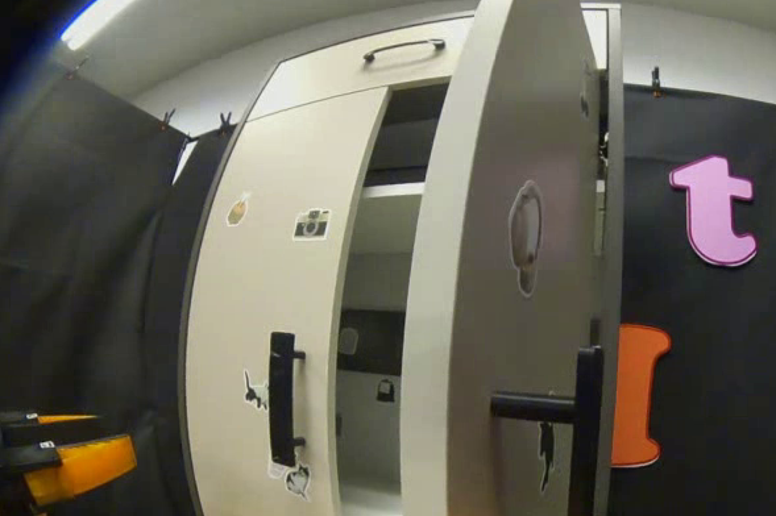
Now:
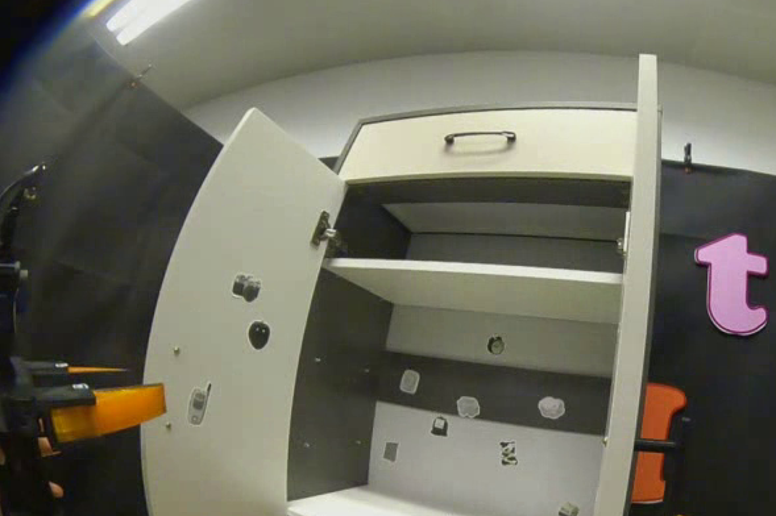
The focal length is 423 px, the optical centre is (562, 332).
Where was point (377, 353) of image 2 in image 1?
hidden
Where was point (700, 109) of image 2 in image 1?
[668, 43]
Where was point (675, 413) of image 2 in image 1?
[658, 358]
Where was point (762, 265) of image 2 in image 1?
[746, 189]
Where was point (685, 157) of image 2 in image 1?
[653, 81]
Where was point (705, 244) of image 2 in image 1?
[681, 166]
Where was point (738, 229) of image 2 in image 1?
[717, 152]
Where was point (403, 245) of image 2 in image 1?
hidden
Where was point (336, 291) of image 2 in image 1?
hidden
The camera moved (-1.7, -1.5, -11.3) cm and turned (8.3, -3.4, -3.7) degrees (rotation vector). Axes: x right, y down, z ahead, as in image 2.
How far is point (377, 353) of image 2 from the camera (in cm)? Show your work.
In image 1: hidden, so can't triangulate
Estimated depth ≈ 77.8 cm
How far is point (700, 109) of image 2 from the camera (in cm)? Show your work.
In image 1: (668, 43)
Lens distortion: too large to triangulate
Estimated depth ≈ 182.6 cm
